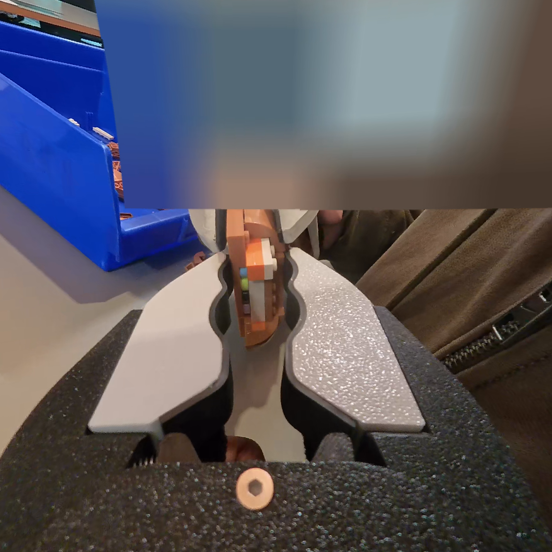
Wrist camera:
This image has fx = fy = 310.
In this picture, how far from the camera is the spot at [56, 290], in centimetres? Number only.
20.6
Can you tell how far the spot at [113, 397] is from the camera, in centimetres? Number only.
6.6
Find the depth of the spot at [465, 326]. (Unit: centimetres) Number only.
20.4
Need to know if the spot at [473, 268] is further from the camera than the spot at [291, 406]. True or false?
True
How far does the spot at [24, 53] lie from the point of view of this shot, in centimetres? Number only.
32.8
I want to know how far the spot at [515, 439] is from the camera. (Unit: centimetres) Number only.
14.8
